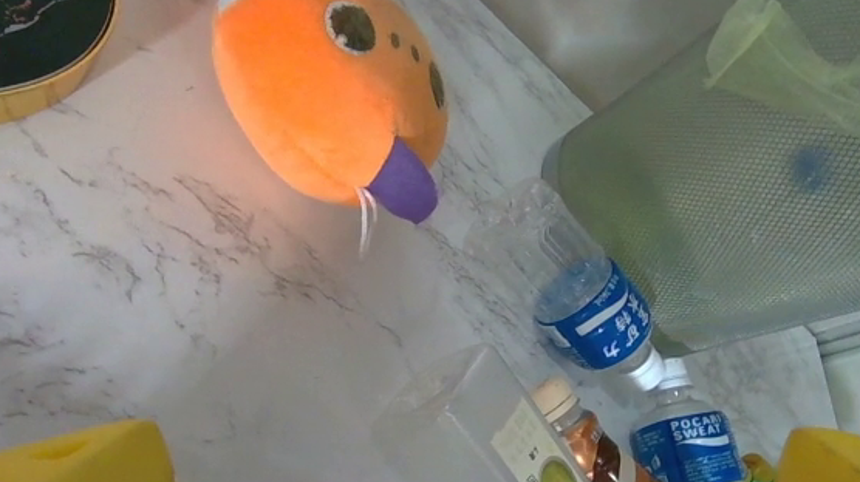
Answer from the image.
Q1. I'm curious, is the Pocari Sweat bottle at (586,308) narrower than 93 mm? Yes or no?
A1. yes

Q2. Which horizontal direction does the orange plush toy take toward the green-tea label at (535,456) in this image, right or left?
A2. right

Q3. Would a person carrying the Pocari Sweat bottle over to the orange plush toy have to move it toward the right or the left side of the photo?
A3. left

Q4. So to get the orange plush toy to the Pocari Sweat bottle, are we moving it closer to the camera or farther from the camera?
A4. farther

